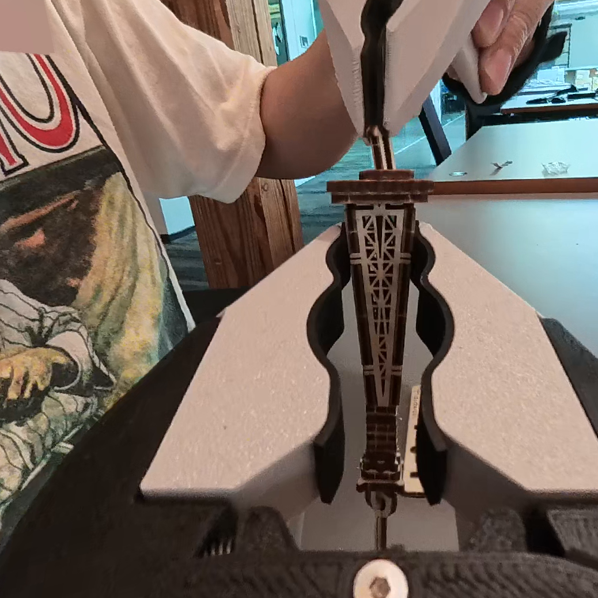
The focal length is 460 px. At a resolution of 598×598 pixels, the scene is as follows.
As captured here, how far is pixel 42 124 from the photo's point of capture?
0.315 metres

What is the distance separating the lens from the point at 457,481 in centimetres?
7.0

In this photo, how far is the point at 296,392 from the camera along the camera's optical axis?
8.0 cm

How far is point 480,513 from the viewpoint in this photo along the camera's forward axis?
7.0 cm

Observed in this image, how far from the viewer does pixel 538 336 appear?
82mm

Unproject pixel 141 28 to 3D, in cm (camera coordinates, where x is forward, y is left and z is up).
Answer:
(37.4, 11.8, 21.2)

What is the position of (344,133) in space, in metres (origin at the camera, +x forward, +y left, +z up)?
(0.385, -0.042, 0.142)

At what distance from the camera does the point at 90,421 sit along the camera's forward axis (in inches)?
12.67

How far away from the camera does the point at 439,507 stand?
225mm

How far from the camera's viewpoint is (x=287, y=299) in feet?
0.330

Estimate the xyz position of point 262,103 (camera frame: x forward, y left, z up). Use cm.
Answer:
(41.4, 2.8, 17.6)

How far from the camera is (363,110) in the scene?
12.4 centimetres
